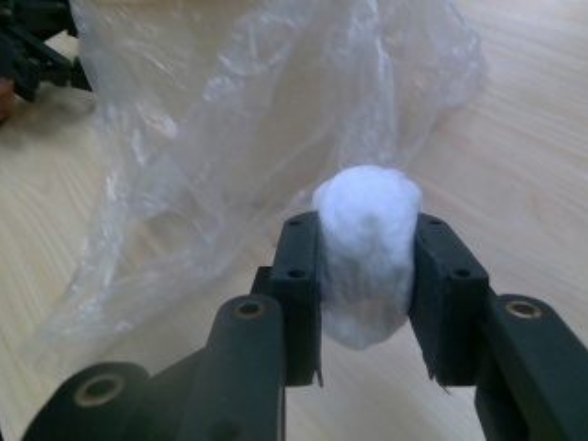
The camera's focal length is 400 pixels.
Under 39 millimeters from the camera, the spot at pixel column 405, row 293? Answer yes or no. No.
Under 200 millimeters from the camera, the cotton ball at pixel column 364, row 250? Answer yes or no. Yes.
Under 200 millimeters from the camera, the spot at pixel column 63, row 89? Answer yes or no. No.
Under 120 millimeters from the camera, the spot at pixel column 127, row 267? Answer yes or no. No.
